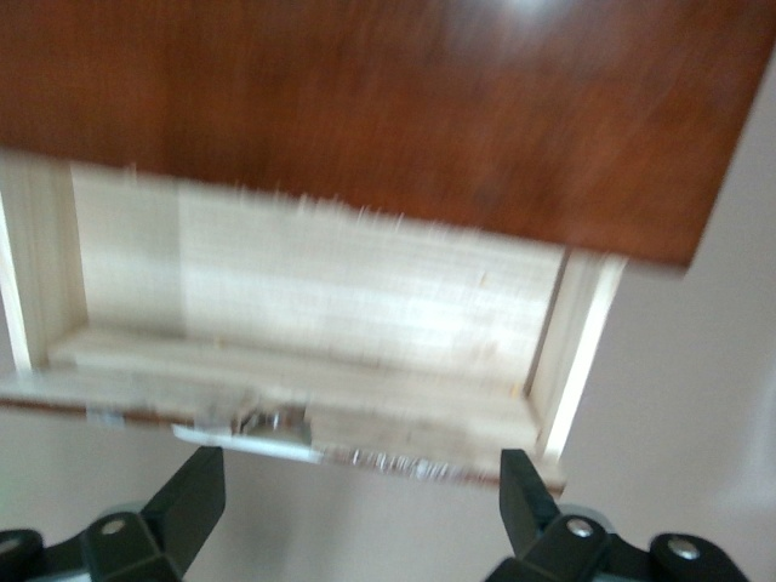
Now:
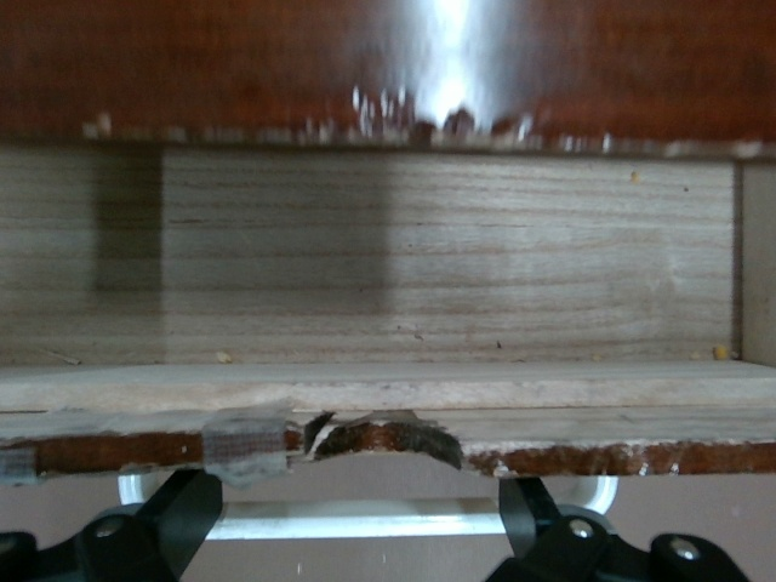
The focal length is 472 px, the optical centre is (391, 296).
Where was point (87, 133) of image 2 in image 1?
[125, 172]
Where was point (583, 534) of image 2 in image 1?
on the gripper
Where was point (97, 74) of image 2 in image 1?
[129, 139]
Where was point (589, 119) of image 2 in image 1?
[386, 204]
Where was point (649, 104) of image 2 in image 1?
[421, 201]
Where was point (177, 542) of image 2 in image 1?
on the gripper
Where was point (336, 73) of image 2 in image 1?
[251, 159]
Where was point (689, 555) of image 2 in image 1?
on the gripper
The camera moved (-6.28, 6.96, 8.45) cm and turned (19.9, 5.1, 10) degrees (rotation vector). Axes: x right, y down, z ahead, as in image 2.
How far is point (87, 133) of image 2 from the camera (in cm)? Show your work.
Same point in image 1: (125, 172)
Lens distortion: small
Corrected for the turn = (125, 172) rotated by (-19.9, -5.1, -10) degrees = (67, 390)
Parallax in y = 390 - 133 = 257 px
Pixels from centre = 390 - 296 = 94 px
Depth = (focal length * move down - pixels from centre * move ahead) / parallax = (472 * 6.96 - 94 * 8.45) / 257 = (3285.12 - 794.3) / 257 = 2490.82 / 257 = 9.7 cm
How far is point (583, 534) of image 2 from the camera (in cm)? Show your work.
Same point in image 1: it moves with the camera, so can't triangulate
Depth ≈ 10.2 cm
